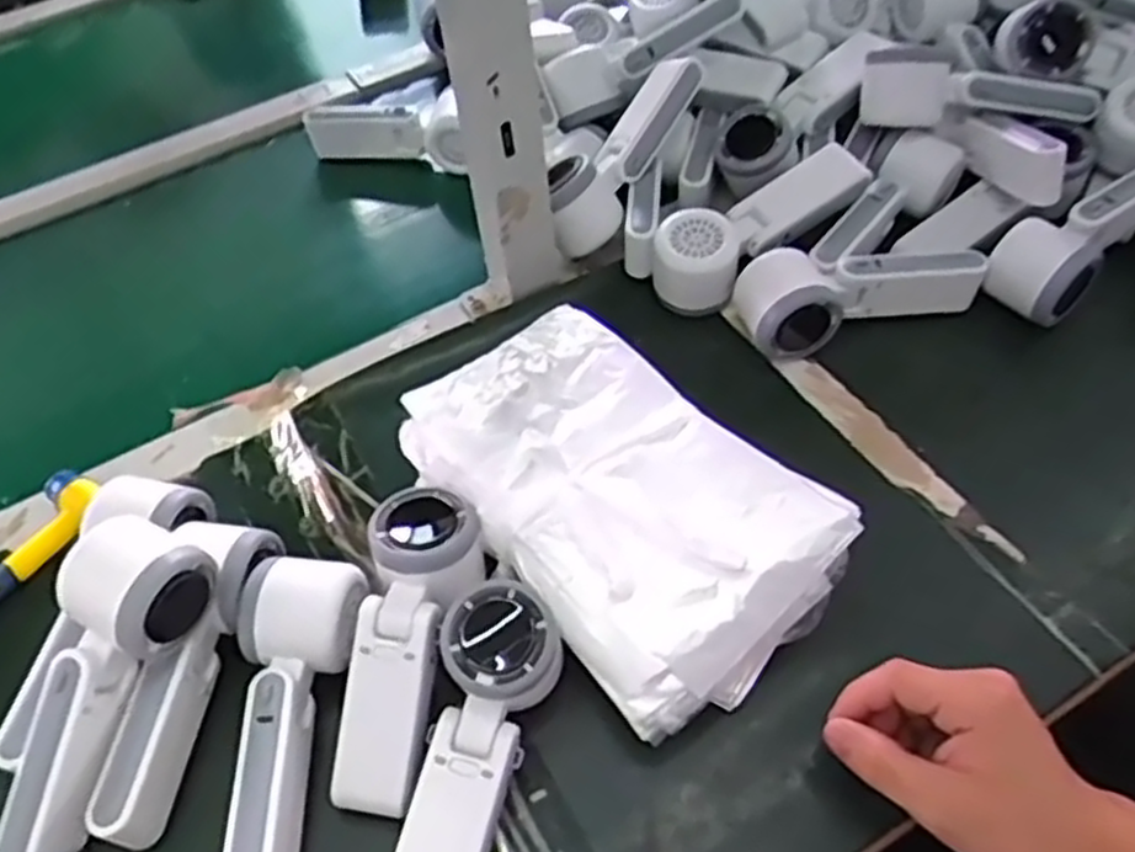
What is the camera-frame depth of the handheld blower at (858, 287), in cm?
61.4
